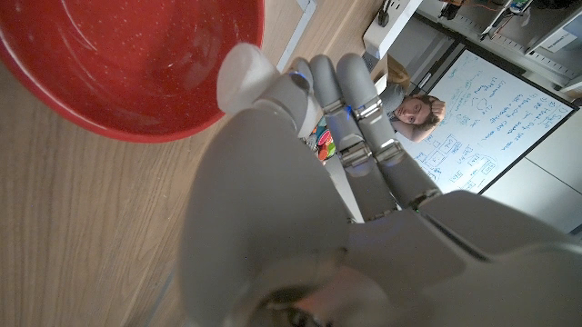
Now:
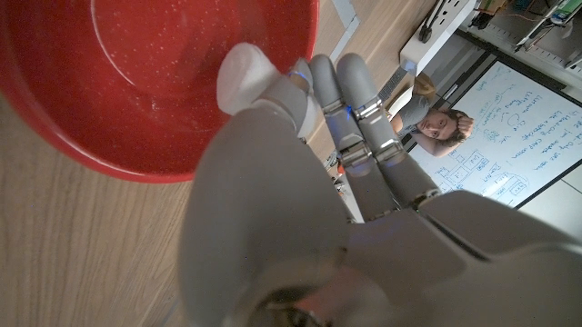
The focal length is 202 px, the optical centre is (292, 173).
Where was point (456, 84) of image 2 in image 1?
[430, 73]
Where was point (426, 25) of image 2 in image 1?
[382, 10]
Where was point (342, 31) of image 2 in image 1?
[300, 13]
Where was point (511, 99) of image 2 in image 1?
[479, 85]
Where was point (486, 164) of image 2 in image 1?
[459, 147]
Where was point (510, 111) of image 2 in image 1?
[479, 96]
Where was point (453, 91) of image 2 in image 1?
[427, 79]
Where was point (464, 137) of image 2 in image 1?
[438, 120]
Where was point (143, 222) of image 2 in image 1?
[122, 195]
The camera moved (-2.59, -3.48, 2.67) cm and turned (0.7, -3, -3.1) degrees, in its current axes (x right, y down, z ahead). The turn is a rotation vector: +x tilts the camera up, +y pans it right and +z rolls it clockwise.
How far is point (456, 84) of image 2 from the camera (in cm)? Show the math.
Match in image 1: (430, 73)
Lens distortion: small, but non-square pixels can throw off triangulation
Depth by eye: about 157.4 cm
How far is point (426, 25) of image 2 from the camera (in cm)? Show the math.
Match in image 1: (382, 10)
Lens distortion: small, but non-square pixels can throw off triangulation
Depth by eye: about 36.4 cm
